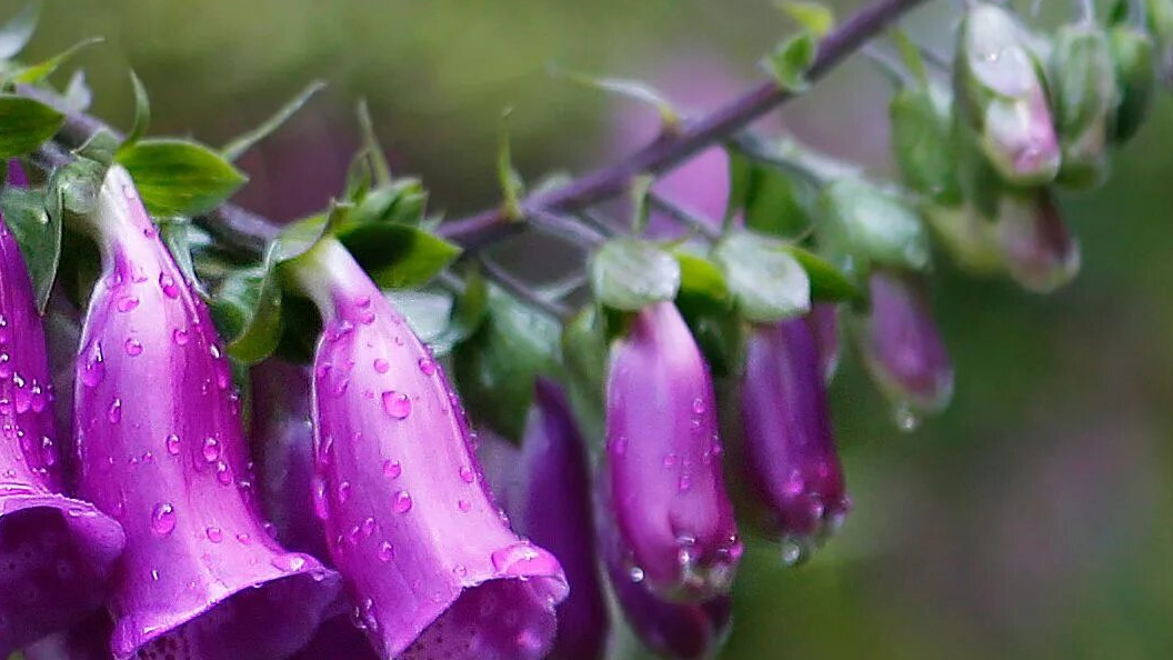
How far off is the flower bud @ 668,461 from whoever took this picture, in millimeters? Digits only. 226
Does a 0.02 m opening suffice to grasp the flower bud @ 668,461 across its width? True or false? true
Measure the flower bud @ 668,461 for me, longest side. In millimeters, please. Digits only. 25
